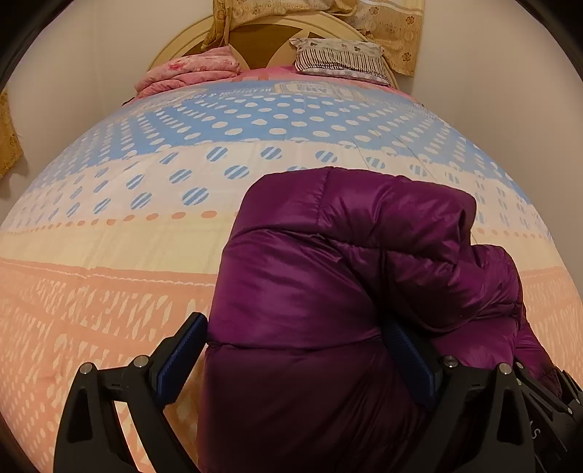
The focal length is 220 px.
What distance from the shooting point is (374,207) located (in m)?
0.091

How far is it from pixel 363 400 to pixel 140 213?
9.83 inches

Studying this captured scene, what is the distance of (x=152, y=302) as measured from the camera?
0.461 feet

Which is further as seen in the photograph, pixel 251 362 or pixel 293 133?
pixel 293 133

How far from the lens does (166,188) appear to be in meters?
0.224

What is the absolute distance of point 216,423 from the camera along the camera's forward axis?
0.232 ft

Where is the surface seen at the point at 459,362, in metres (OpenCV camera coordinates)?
(0.064, 0.043, 0.062)

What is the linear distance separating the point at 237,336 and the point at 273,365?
0.020m

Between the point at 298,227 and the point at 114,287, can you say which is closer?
the point at 298,227

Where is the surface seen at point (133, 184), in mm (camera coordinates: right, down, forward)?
(-208, -88, 230)

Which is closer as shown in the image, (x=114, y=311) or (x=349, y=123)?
(x=114, y=311)

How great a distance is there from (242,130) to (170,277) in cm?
28.1

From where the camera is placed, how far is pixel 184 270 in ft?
0.526

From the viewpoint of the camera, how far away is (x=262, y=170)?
248 mm

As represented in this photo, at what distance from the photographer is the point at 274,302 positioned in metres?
0.094

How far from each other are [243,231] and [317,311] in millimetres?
51

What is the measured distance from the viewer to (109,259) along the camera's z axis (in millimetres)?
160

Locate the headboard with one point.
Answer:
[175,47]
